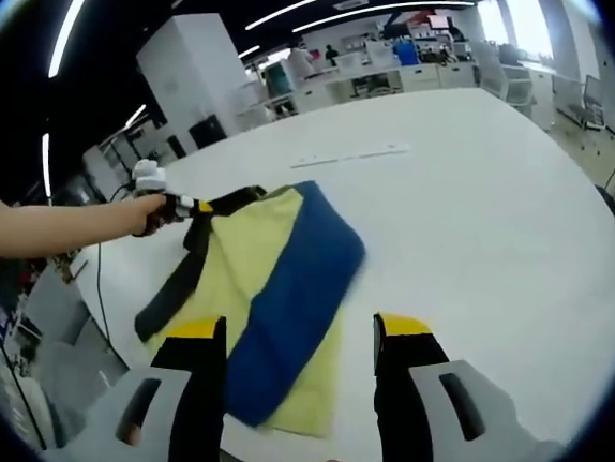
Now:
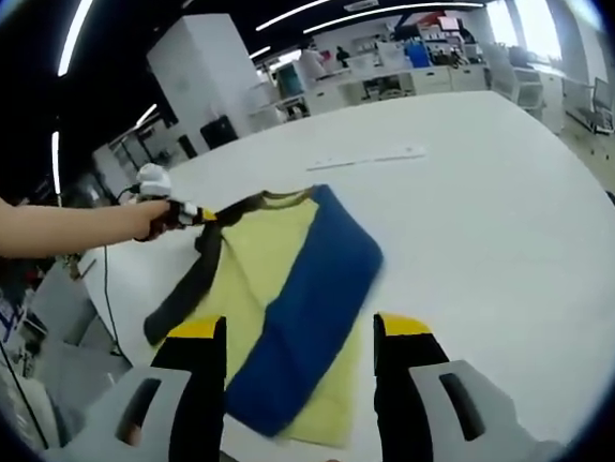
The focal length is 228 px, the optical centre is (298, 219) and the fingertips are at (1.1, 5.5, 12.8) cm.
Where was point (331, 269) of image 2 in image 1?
[314, 262]
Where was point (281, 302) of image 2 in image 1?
[266, 295]
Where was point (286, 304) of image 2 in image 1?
[271, 297]
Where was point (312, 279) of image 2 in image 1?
[296, 272]
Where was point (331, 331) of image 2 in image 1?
[313, 323]
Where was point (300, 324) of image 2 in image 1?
[283, 316]
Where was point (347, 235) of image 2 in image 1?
[331, 229]
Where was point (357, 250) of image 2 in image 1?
[340, 244]
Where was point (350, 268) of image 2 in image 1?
[333, 262]
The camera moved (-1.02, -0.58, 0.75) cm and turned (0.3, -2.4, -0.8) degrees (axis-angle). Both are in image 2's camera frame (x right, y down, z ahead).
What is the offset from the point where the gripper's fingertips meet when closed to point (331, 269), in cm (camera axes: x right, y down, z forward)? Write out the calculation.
Match in image 1: (314, 262)
Lens distortion: small
With the camera's turn undone = (314, 262) rotated by (-0.3, 2.4, 0.8) degrees = (323, 264)
Shift in x = 323 - 331 = -8 px, too small to triangulate
Depth by eye ~ 28.5 cm
Right of the camera ~ 4.2 cm
Down from the camera ~ 6.4 cm
From the fingertips = (right, down, depth) - fingertips = (4.2, 6.4, 28.5) - (1.1, 5.5, 12.8) = (3.1, 0.9, 15.7) cm
Would the fingertips close on that exact spot? no
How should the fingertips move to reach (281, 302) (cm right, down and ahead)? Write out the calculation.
Match in image 1: (266, 295)
Lens distortion: small
With the camera's turn undone = (266, 295) rotated by (-0.3, 2.4, 0.8) degrees = (275, 296)
Shift in x = 275 - 281 = -6 px, too small to triangulate
Depth by eye ~ 27.3 cm
Right of the camera ~ -2.2 cm
Down from the camera ~ 10.5 cm
From the fingertips = (right, down, depth) - fingertips = (-2.2, 10.5, 27.3) - (1.1, 5.5, 12.8) = (-3.3, 5.0, 14.5) cm
Would the fingertips close on that exact spot? no
